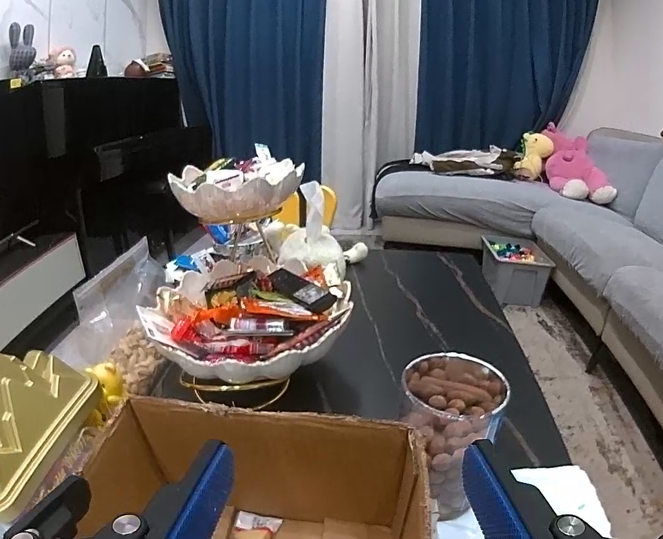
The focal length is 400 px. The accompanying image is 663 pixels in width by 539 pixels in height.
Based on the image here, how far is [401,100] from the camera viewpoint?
2.349 m

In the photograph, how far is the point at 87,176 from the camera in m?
1.394

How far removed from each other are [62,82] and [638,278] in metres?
2.294

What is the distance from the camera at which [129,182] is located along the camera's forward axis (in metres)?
1.733

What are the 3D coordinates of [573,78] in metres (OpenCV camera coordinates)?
(1.557, -1.354, 2.087)

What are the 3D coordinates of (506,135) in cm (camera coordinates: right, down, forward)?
(111.3, -91.7, 232.5)

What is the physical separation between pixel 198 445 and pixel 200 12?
2.774 metres

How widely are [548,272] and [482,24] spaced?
5.626 ft

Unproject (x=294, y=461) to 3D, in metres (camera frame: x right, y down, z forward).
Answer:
(-0.030, 0.147, 0.281)

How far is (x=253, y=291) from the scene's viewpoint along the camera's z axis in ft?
1.731

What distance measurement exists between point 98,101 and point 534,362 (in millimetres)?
2271

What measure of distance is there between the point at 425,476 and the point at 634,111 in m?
2.677

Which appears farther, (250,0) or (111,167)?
(250,0)

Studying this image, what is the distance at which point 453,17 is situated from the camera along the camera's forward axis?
2.074m

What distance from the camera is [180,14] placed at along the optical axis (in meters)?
2.198

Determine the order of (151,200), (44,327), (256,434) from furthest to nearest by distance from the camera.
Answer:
(151,200), (44,327), (256,434)

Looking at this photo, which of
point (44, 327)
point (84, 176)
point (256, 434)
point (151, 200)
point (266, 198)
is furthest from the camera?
point (151, 200)

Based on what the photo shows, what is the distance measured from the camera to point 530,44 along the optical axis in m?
2.041

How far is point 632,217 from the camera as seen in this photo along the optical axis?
1573mm

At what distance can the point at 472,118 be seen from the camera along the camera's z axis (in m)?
2.317

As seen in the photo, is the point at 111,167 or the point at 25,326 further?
the point at 111,167

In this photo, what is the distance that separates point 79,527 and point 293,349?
304 mm

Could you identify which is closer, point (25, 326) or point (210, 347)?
point (210, 347)
